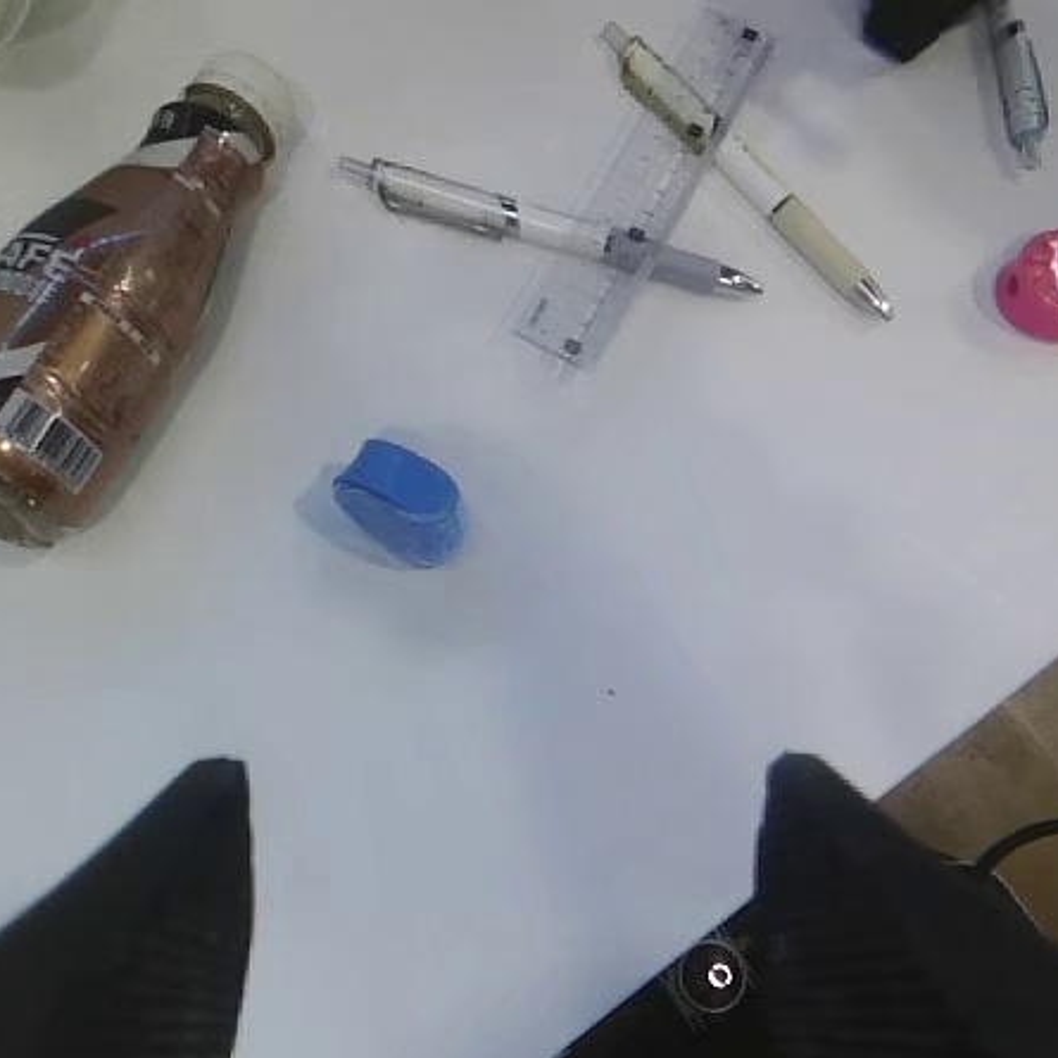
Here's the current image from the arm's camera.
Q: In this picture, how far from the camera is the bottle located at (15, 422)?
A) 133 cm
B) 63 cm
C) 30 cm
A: C
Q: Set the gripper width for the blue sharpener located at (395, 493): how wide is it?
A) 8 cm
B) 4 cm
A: B
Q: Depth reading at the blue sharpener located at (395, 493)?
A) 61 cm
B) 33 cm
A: B
